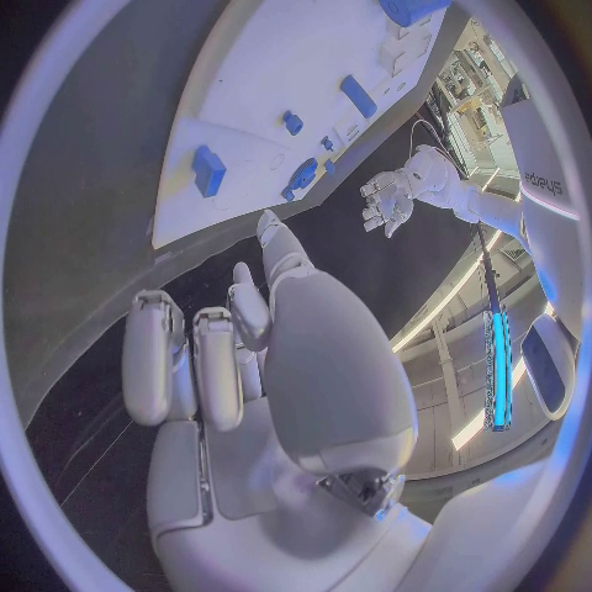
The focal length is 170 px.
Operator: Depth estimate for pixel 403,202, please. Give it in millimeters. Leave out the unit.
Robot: 292
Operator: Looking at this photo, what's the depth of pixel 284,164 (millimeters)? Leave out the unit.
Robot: 205
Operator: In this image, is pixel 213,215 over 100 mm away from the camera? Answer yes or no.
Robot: Yes
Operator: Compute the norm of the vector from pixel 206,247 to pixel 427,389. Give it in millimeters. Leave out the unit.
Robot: 3250
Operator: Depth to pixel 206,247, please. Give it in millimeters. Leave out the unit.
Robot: 244
